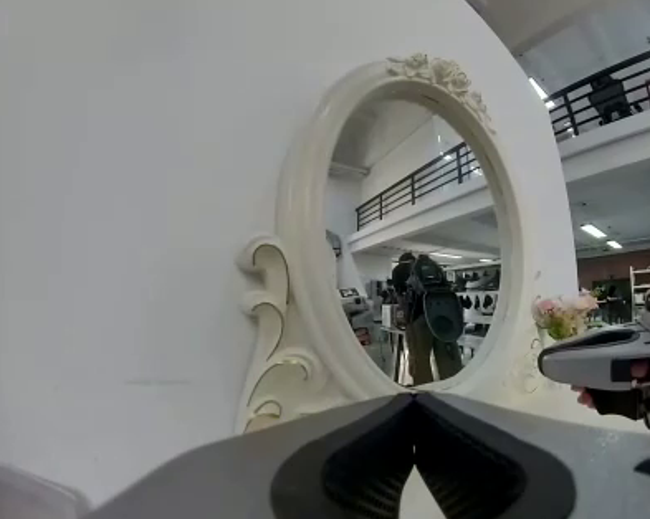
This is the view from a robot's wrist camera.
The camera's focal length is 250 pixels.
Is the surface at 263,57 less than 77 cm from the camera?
Yes

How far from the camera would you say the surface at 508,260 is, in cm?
47.7 cm

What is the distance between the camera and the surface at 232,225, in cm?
32.7 cm

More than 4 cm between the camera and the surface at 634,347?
Yes

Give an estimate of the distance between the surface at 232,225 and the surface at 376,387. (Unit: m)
0.274 m

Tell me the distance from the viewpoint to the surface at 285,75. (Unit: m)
0.371 m

